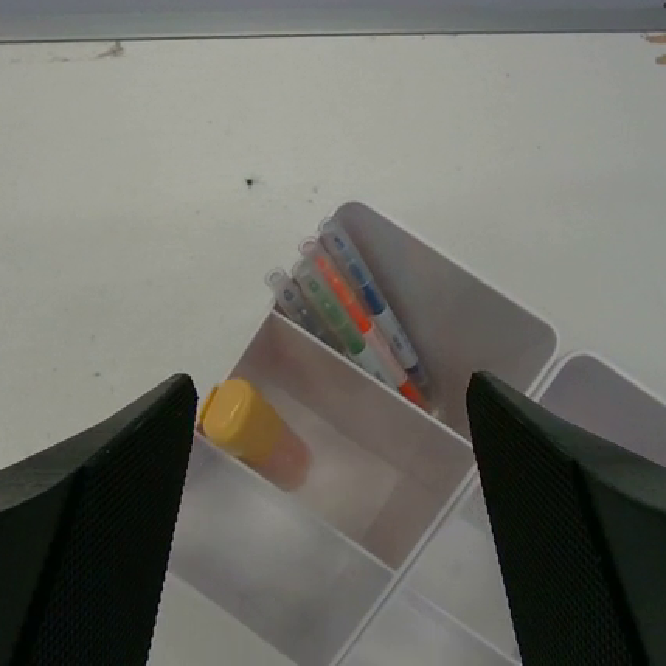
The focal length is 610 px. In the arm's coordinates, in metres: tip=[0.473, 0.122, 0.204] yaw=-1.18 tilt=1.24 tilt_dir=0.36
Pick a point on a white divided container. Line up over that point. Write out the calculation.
White divided container: at (301, 564)
Spot straight below the gripper: (299, 458)
Gap right in the image: about 0.002 m
Gap up in the image: about -0.051 m
Image right, in the arm's axes = (cos(yaw), sin(yaw)) = (cos(-1.18), sin(-1.18)) = (0.381, -0.925)
Image up, in the arm's axes = (-sin(yaw), cos(yaw)) = (0.925, 0.381)
Move = gap right * image right + gap up * image up = 0.002 * (0.381, -0.925) + (-0.051) * (0.925, 0.381) = (-0.046, -0.021) m
Goal = tip + move = (0.473, 0.122) + (-0.046, -0.021) = (0.427, 0.101) m
Length of the move = sqrt((-0.046)^2 + (-0.021)^2) = 0.051 m
Lined up to begin with (within 0.02 m)? 0.051 >= 0.02, so no
